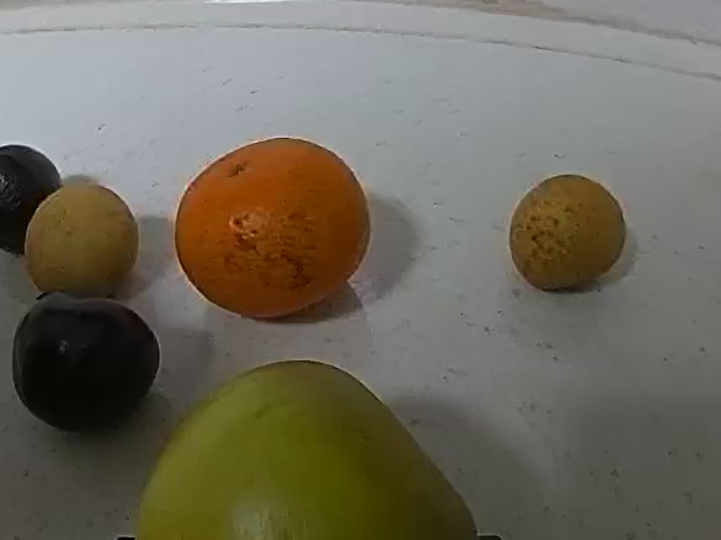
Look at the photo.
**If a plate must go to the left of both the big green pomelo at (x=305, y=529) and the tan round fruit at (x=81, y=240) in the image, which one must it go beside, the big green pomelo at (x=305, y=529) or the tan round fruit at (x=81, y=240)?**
the tan round fruit

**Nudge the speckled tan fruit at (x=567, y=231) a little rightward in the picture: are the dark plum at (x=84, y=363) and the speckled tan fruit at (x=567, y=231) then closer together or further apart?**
further apart

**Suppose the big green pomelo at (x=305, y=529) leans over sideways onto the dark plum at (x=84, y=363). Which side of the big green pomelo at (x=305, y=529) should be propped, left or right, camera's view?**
left

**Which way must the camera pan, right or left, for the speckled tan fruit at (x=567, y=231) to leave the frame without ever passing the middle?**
left

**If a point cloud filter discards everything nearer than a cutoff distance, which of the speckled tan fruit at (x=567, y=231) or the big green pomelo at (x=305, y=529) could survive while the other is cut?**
the speckled tan fruit

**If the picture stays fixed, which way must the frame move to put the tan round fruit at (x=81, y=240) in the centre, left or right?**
left

